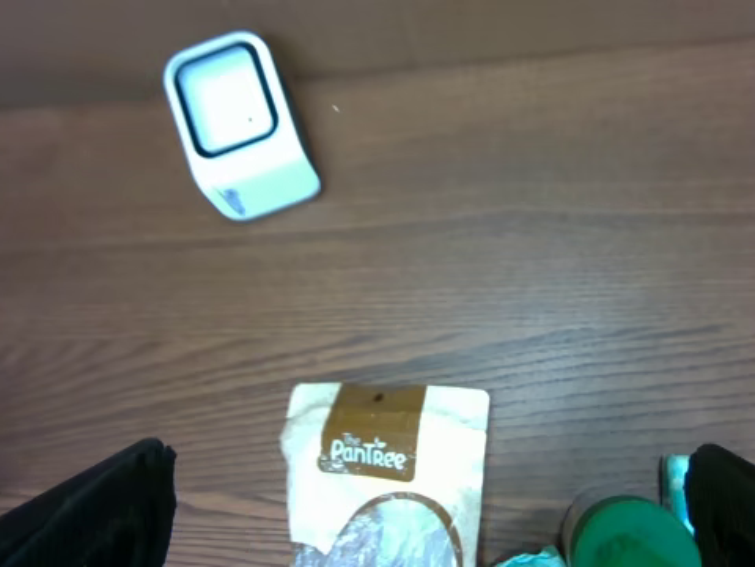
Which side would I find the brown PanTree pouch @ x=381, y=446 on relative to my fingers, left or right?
Left.
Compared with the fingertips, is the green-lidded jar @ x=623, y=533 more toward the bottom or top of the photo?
Bottom.
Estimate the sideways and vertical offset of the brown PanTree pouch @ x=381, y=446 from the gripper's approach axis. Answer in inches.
1.7 inches left; 6.8 inches down.
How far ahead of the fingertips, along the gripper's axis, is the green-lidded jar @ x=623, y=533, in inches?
4.5 inches.
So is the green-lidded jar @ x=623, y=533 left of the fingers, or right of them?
Right.
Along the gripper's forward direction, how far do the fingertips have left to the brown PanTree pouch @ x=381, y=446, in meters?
0.193 meters.
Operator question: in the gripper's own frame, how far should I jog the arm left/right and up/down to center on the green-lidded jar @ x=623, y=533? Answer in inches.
3.7 inches right; 6.3 inches down.
